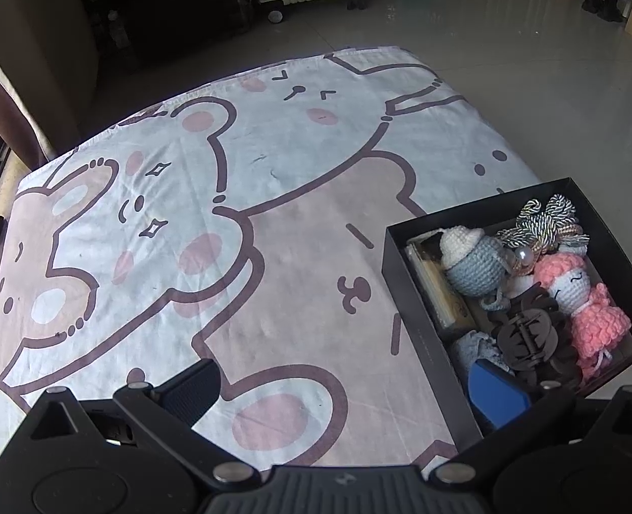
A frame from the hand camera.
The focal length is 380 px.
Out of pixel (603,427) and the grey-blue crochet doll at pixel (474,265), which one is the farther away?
The grey-blue crochet doll at pixel (474,265)
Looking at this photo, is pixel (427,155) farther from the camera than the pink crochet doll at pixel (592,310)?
Yes
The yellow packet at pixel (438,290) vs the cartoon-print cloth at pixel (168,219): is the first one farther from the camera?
No
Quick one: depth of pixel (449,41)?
Around 91.8cm
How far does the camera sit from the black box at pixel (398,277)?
Around 28.8cm
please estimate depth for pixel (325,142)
Around 44.2cm
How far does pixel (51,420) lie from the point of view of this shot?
Around 7.3cm
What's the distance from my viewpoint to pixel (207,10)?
Around 91.8cm
